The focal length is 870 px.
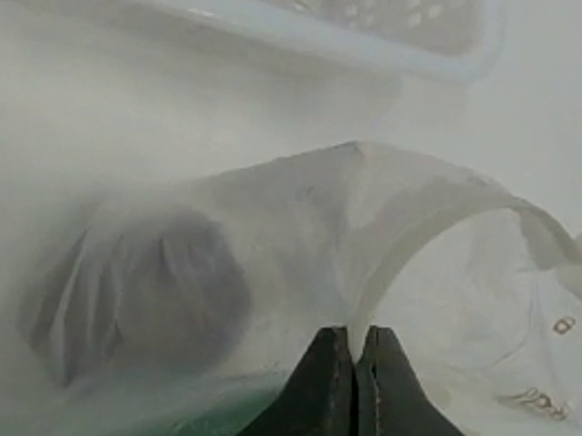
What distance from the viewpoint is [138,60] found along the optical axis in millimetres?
419

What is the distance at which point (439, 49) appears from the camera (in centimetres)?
40.1

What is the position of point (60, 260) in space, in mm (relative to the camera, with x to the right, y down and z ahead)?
(-98, 18, 378)

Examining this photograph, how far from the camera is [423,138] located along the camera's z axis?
50.0 cm

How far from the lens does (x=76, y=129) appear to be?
39.5cm

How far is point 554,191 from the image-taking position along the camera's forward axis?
0.545m

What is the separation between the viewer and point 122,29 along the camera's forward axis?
0.418 metres

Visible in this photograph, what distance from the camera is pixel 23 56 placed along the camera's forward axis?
0.391 m

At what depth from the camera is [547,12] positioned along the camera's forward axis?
584mm

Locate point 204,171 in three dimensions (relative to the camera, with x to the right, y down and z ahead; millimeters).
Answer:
(-41, -22, 422)

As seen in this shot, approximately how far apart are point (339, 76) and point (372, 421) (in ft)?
1.283

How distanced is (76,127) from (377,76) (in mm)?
179

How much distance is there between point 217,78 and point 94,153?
0.078m

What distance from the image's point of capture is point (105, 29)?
41.3 centimetres

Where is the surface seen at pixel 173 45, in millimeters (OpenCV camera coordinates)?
(-57, -84, 430)
